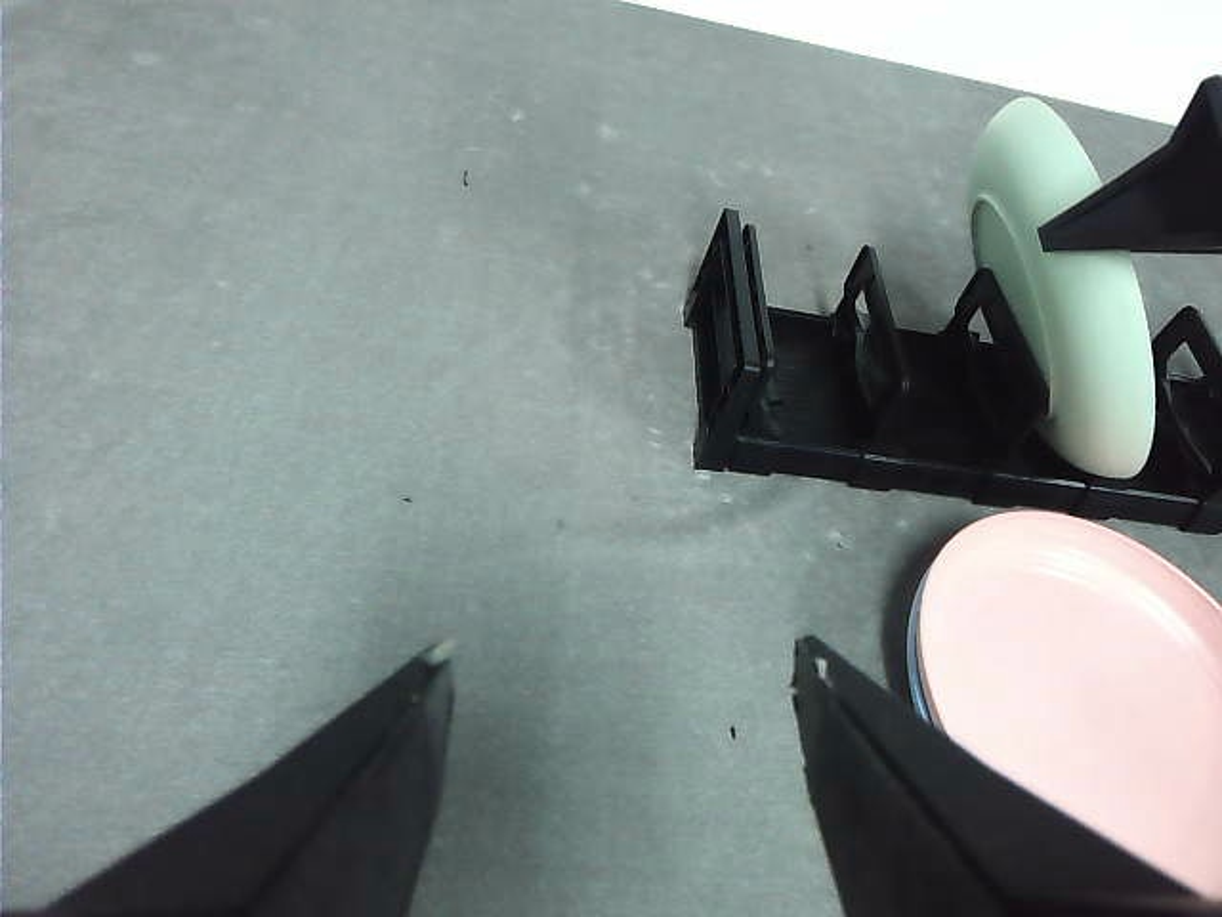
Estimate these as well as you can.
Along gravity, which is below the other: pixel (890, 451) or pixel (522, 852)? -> pixel (522, 852)
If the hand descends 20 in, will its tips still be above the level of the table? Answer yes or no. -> no
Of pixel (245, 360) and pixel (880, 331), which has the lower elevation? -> pixel (245, 360)
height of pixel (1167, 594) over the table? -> 0.6 in
